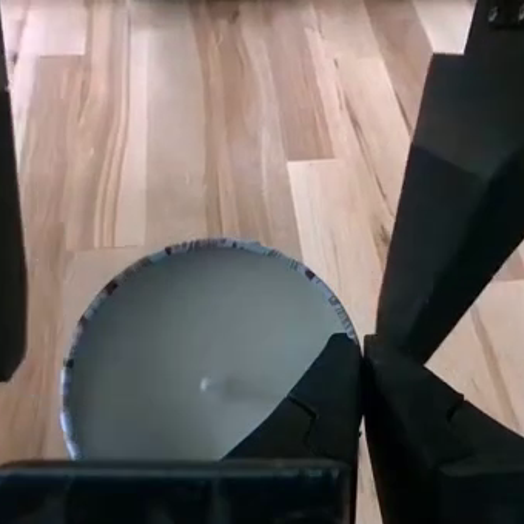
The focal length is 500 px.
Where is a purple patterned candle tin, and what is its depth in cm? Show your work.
Location: (205, 329)
Edges: (71, 452), (291, 259)
Apparent size = sqrt((291 - 71)^2 + (452 - 259)^2) = 293 px
Physical size ≈ 5.8 cm
Depth = focal length * physical size / apparent size = 500 * 5.8 / 293 = 9.9 cm
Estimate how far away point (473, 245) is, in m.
0.093
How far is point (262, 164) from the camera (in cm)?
34.2
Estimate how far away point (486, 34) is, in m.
0.093
